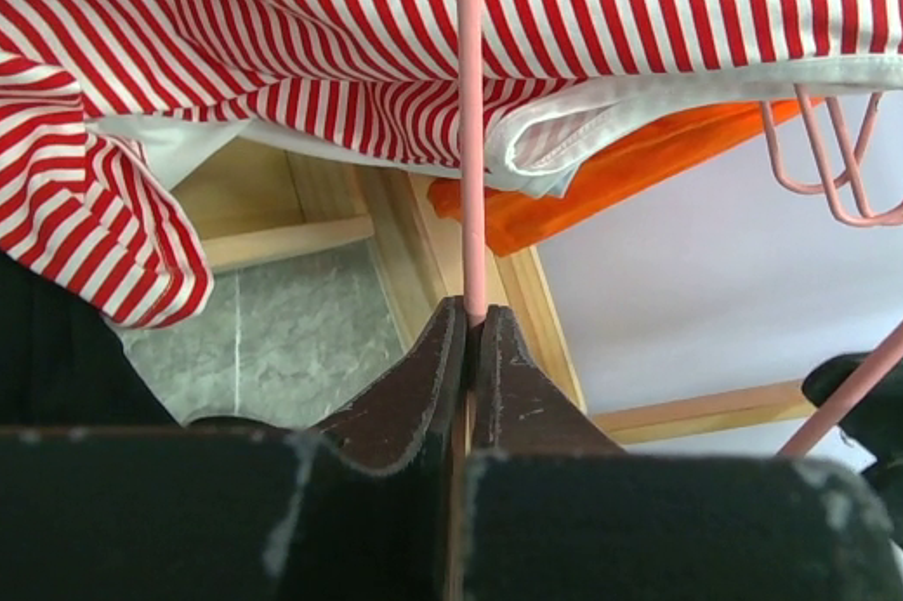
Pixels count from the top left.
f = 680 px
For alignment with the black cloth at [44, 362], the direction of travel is left.
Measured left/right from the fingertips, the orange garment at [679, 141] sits ten centimetres to the right.
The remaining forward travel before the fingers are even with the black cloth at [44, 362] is five centimetres.
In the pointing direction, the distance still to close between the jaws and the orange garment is twenty-two centimetres.
